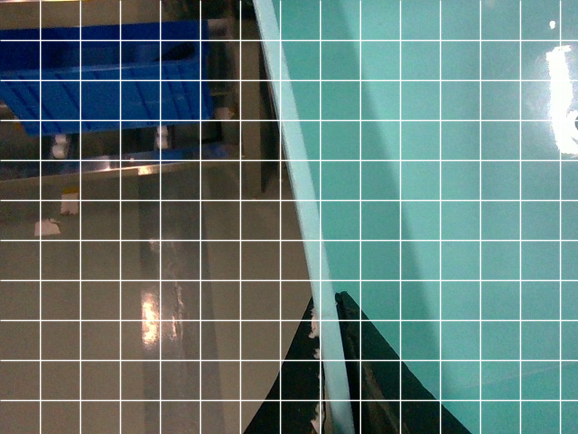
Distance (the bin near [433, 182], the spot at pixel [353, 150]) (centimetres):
4.0
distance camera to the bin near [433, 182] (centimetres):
17.0
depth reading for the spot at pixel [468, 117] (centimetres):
17.3
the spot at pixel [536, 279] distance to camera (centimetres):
16.6
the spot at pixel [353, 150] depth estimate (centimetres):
16.8
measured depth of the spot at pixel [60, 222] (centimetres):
104.1
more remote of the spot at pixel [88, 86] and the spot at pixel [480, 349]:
spot at pixel [88, 86]
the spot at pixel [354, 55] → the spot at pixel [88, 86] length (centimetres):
70.6
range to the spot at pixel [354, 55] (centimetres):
17.2
